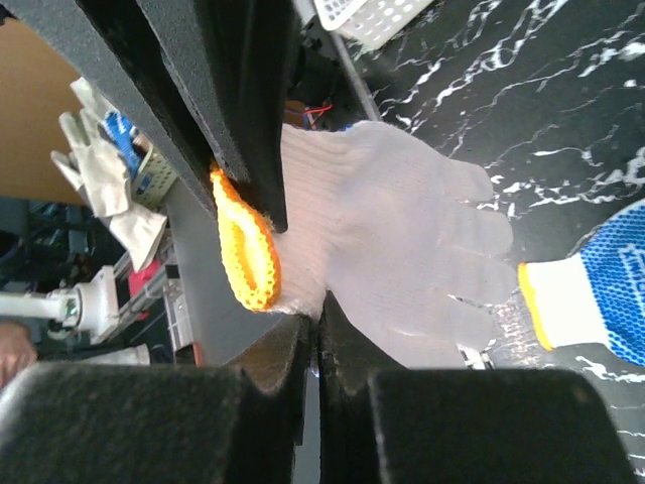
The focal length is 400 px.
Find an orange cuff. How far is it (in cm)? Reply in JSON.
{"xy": [249, 256], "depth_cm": 10.4}
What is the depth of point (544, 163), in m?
0.337
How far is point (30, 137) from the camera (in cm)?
114.2
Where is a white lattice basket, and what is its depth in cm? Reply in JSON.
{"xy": [370, 22], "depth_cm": 41.4}
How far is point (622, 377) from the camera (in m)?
0.293
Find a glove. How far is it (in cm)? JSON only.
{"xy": [583, 297], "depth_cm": 30.6}
